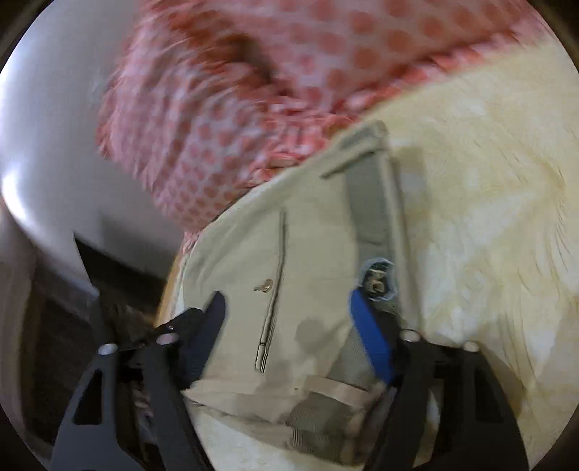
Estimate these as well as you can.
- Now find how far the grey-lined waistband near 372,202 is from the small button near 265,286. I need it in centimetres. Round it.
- Looks like 11 cm.
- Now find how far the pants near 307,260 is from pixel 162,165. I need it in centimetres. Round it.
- Looks like 41 cm.
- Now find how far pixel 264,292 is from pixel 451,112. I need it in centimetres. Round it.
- Looks like 21 cm.
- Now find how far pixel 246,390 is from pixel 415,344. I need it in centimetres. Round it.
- Looks like 14 cm.
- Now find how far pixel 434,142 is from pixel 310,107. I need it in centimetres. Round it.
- Looks like 19 cm.
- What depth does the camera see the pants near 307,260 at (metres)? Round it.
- Depth: 0.15 m.
